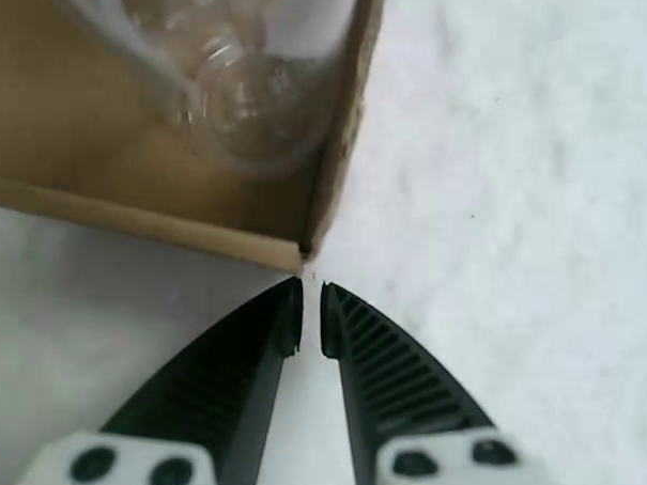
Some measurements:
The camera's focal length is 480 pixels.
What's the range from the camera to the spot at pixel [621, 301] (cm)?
About 15.3 cm from the camera.

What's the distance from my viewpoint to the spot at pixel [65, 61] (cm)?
I'd estimate 15.8 cm.

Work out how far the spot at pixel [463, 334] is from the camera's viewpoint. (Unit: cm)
Somewhere near 15.1 cm.

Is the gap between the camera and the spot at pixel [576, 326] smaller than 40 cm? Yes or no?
yes

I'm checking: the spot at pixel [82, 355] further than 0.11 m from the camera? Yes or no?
yes

